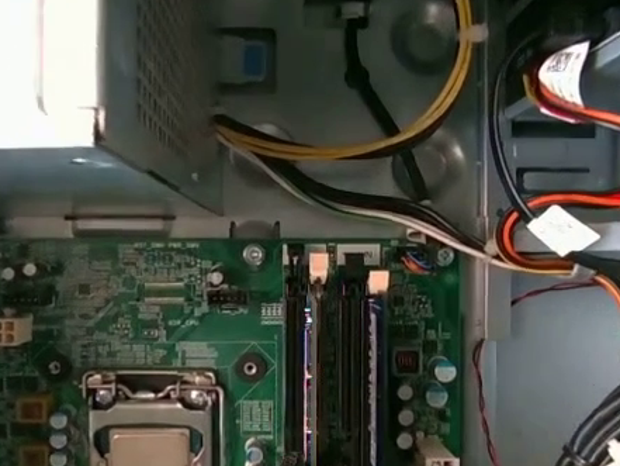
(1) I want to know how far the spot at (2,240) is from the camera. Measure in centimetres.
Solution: Around 20.6 centimetres.
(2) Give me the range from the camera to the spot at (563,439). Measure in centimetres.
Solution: Somewhere near 23.1 centimetres.
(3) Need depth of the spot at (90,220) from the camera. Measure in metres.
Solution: Estimated at 0.211 metres.
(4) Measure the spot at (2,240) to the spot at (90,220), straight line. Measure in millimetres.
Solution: Estimated: 34 millimetres.
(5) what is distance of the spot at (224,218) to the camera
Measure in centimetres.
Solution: Maybe 21.8 centimetres.
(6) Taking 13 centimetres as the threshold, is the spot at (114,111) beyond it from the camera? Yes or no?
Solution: no
